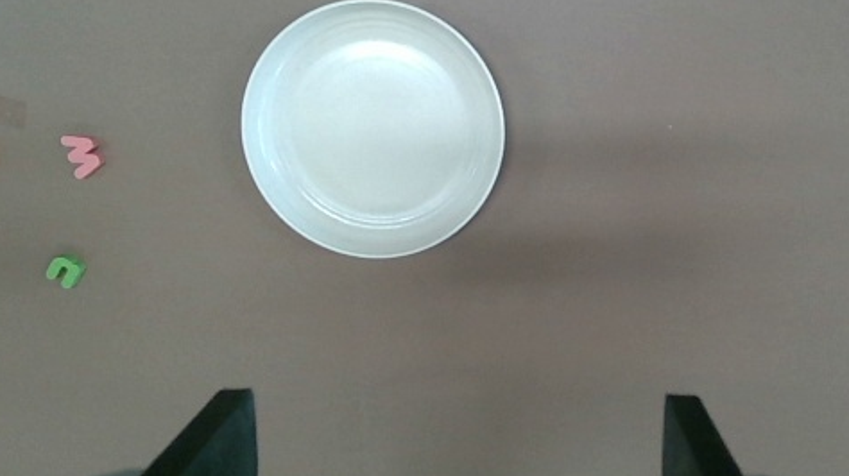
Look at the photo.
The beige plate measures 19.9 cm across.
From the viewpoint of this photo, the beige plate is 53.9 cm away.
